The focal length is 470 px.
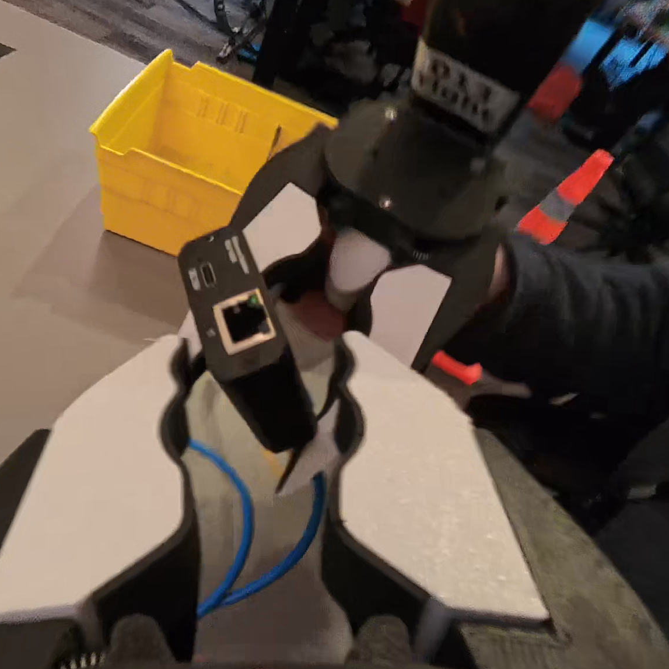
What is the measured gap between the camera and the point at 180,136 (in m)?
0.572

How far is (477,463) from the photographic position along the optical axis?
86mm

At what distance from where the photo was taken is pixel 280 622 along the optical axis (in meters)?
0.290

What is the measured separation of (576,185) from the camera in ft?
4.406

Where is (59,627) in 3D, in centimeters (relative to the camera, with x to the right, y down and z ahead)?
(-3.5, 3.7, 5.2)

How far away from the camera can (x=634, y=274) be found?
0.439 meters

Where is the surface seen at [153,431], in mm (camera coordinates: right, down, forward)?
(-36, 19, 85)

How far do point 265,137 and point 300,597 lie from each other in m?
0.497

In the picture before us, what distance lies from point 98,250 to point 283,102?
27.2 centimetres

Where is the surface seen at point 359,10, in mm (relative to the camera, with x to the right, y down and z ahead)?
(100, -2000, 3189)

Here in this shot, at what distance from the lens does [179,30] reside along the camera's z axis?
8.608 ft

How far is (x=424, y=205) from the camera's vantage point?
0.195m

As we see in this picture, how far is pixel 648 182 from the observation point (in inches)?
99.58

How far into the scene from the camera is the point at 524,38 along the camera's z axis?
150 millimetres

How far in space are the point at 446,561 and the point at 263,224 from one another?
0.146 m
